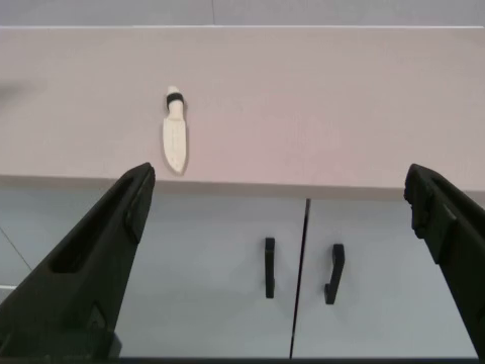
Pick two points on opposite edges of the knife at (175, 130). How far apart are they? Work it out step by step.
Real size ≈ 2.8 cm
Endpoints: (162, 131), (186, 130)
Apparent size = √((186 - 162)² + (131 - 130)²) = 24 px
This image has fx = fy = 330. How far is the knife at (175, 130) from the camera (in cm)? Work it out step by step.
Depth = focal length · real size / apparent size = 330 · 2.8 / 24 = 38.5 cm
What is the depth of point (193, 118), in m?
0.407
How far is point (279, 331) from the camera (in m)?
0.513
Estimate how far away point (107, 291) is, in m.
0.083
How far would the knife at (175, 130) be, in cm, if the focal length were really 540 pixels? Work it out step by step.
Depth = focal length · real size / apparent size = 540 · 2.8 / 24 = 63.0 cm
